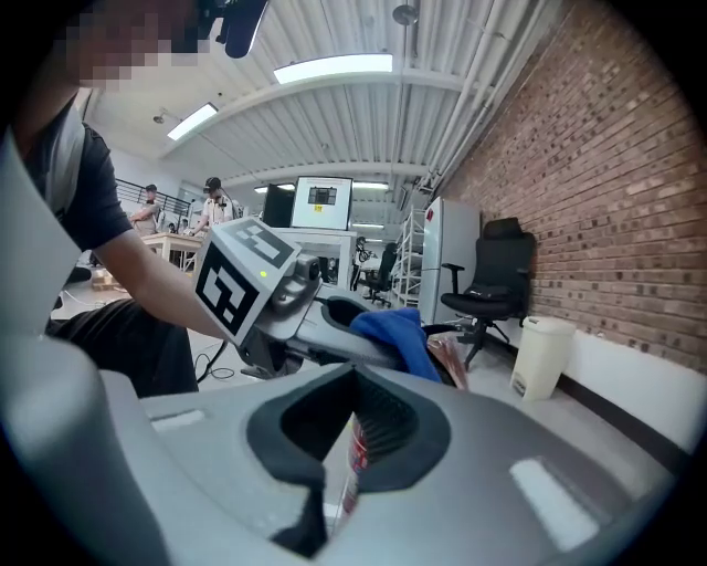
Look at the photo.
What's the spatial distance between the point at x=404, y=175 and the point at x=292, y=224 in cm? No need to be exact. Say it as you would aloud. Three hundred twenty centimetres
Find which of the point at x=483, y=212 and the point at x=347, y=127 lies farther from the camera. The point at x=347, y=127
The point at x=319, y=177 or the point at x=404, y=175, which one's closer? The point at x=319, y=177
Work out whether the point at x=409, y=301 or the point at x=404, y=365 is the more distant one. The point at x=409, y=301
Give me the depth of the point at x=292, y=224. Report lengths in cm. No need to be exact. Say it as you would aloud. One hundred twelve centimetres
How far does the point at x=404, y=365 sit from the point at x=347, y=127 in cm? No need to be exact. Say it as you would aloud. Three hundred twenty-five centimetres
